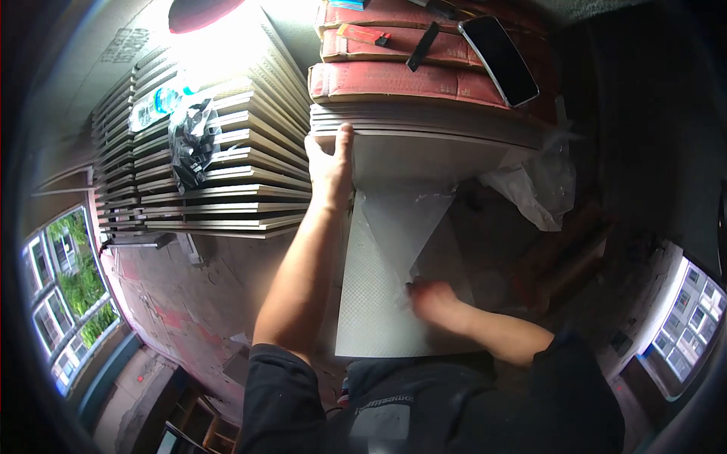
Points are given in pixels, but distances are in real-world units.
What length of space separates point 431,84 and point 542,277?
1510mm

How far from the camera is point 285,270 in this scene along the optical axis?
0.284 m

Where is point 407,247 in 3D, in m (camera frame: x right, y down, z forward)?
(0.059, 0.037, 0.530)

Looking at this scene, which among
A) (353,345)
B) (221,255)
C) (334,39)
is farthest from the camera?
(221,255)

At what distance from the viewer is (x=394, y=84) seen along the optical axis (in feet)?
0.927

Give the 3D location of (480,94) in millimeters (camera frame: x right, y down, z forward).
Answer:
(150, -207, 287)

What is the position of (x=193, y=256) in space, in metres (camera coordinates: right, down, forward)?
(-1.221, 0.166, 1.153)

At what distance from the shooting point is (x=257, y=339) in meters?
0.262

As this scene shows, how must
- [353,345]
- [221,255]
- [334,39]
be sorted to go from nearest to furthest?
1. [334,39]
2. [353,345]
3. [221,255]

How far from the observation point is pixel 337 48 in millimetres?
262

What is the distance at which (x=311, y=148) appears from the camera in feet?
1.161

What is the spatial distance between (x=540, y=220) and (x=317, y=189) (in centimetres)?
50.1

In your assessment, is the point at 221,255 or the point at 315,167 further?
the point at 221,255

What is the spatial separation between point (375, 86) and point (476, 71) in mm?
161

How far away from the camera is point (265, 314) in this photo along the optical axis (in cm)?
26.0

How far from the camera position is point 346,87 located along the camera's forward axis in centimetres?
28.2

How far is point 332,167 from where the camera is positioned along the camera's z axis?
1.047ft

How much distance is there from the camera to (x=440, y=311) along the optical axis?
1.355 ft

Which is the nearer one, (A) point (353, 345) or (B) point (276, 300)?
(B) point (276, 300)

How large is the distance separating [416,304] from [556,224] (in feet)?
1.331

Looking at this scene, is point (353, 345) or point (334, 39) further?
point (353, 345)

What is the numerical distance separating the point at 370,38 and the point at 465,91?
0.516 ft

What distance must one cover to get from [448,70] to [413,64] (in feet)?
0.177
